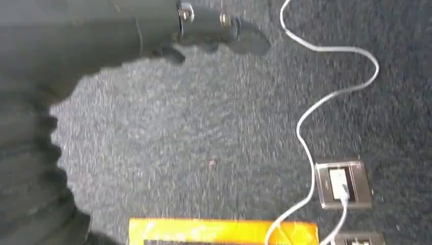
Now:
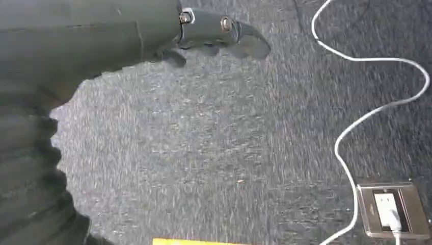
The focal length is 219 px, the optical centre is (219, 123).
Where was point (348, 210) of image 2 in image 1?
[306, 185]
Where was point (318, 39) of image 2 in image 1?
[285, 29]
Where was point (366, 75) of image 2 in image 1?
[326, 63]
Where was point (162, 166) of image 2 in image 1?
[138, 150]
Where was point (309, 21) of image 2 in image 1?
[279, 10]
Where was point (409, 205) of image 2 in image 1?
[357, 180]
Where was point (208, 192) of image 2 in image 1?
[181, 174]
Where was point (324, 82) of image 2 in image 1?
[290, 70]
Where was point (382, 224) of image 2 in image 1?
[334, 197]
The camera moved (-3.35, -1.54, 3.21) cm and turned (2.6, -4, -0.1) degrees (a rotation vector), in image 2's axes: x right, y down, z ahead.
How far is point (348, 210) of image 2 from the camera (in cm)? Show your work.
Match in image 1: (306, 185)
Lens distortion: small
Corrected for the turn = (306, 185) rotated by (-2.6, 4, 0.1) degrees = (326, 198)
Parallax in x = 326 − 348 = -22 px
Pixels from centre = 326 − 219 = 107 px
Depth = (focal length × move right − pixels from centre × move ahead) ÷ parallax = (219 × (-3.35) − 107 × 3.21) ÷ (-22) = (-733.65 − 343.47) ÷ (-22) = -1077.12 ÷ (-22) = 49.0 cm
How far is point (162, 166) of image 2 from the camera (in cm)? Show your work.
Match in image 1: (138, 150)
Lens distortion: small
Corrected for the turn = (138, 150) rotated by (-2.6, 4, 0.1) degrees = (154, 159)
Parallax in x = 154 − 162 = -8 px, too small to triangulate
Depth by eye ≈ 68.3 cm
